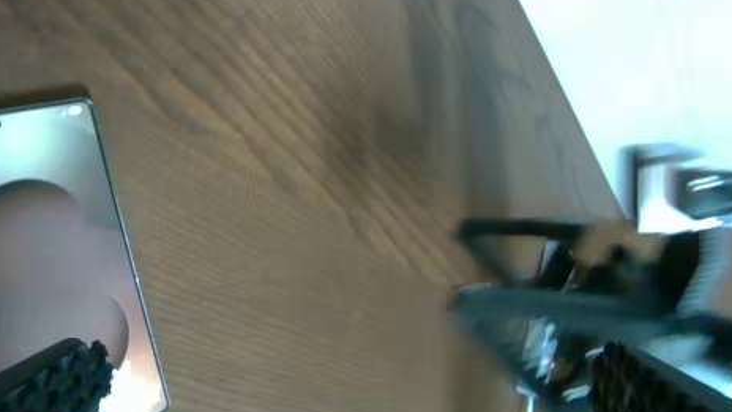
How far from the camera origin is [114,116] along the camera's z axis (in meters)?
0.238

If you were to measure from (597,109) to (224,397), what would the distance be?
0.675 m

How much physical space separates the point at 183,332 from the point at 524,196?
18.90 inches

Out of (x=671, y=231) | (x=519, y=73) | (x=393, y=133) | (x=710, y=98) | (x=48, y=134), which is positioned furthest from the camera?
(x=710, y=98)

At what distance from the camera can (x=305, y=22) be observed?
330mm

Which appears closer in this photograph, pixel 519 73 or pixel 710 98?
pixel 519 73

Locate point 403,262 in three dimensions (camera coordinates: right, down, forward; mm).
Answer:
(31, 48, 443)

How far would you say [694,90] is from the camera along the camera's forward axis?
0.668 meters

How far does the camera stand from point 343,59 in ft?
1.189

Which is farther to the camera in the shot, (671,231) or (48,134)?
(671,231)

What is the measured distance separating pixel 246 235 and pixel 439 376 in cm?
28.8

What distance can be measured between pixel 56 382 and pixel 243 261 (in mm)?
225

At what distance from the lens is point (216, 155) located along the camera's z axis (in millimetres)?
285

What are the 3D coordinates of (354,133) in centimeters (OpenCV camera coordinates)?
(-0.9, -5.4, 37.8)

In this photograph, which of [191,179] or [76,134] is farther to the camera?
[191,179]

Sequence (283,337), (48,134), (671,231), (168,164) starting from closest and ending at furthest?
(48,134)
(671,231)
(168,164)
(283,337)

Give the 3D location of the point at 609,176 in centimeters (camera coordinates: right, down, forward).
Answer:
(44.7, -5.6, 95.1)

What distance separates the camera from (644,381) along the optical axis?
0.085 m

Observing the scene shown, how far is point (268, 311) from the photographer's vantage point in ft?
1.071

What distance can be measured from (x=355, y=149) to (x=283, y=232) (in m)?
0.091

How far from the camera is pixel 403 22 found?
0.417 m

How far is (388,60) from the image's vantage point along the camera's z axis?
40.5 cm

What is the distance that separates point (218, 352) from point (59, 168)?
0.140m
